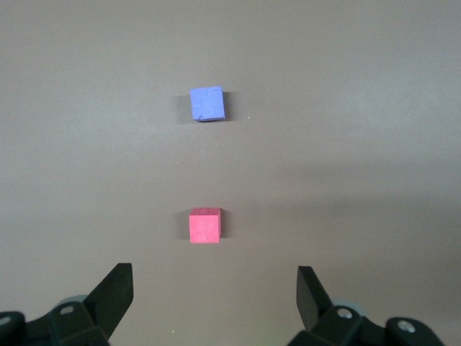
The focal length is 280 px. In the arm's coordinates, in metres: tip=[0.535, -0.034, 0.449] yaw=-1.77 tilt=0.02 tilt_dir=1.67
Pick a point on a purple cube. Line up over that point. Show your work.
Purple cube: pixel (207, 100)
Going straight down, the gripper lands at: (232, 185)
Gap right in the image ~ -0.043 m
Gap up in the image ~ 0.172 m
Image right, in the arm's axes = (cos(yaw), sin(yaw)) = (cos(-1.77), sin(-1.77)) = (-0.198, -0.980)
Image up, in the arm's axes = (-sin(yaw), cos(yaw)) = (0.980, -0.198)
Move = gap right * image right + gap up * image up = -0.043 * (-0.198, -0.980) + 0.172 * (0.980, -0.198) = (0.177, 0.008) m
Goal = tip + move = (0.535, -0.034) + (0.177, 0.008) = (0.712, -0.026) m
Distance to move = sqrt(0.177**2 + 0.008**2) = 0.177 m
Lined up before moving (within 0.02 m)? 0.177 >= 0.02, so no
